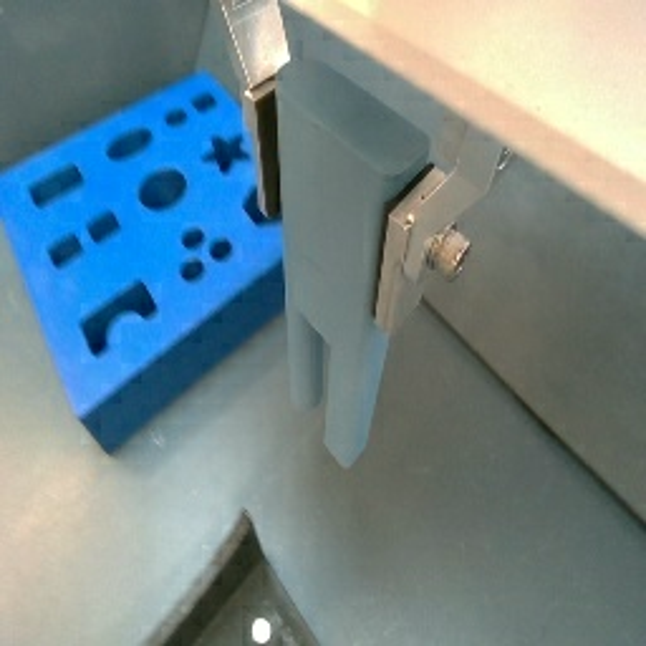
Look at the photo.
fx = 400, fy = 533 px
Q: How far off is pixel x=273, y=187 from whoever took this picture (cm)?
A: 14.7 centimetres from the camera.
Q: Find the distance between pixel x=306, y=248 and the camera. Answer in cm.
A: 14.6 centimetres.
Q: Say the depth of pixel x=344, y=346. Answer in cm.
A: The depth is 16.0 centimetres.
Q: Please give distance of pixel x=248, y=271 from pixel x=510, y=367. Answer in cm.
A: Roughly 21.9 centimetres in a straight line.
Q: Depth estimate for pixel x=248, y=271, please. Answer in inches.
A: 12.3 inches or so.
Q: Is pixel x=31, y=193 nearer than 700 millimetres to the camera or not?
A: yes
